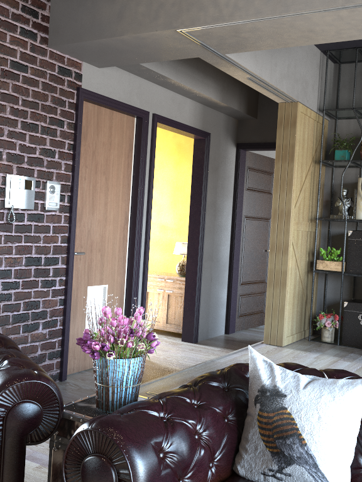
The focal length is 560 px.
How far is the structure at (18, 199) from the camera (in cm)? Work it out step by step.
Edges: (14, 174), (11, 223)
True size ≈ 37.7 cm
Size in the image = √((14 − 11)² + (223 − 174)²) = 49 px
Distance from the camera = focal length × true size / size in the image = 560 × 37.7 / 49 = 430.9 cm
